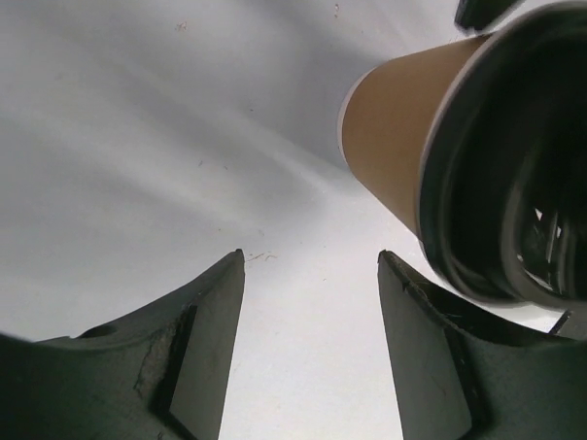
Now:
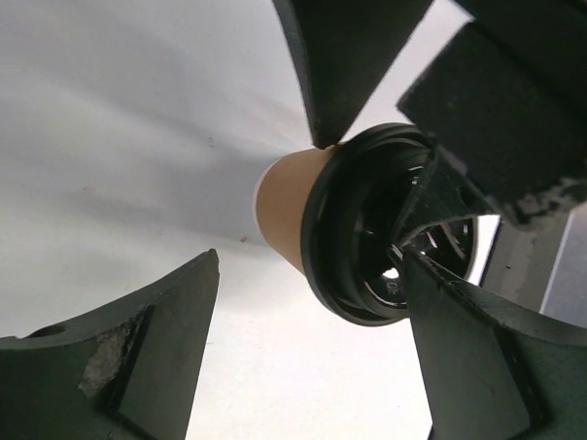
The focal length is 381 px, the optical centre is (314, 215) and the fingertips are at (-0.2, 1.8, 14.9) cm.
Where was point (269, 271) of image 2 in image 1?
[348, 205]
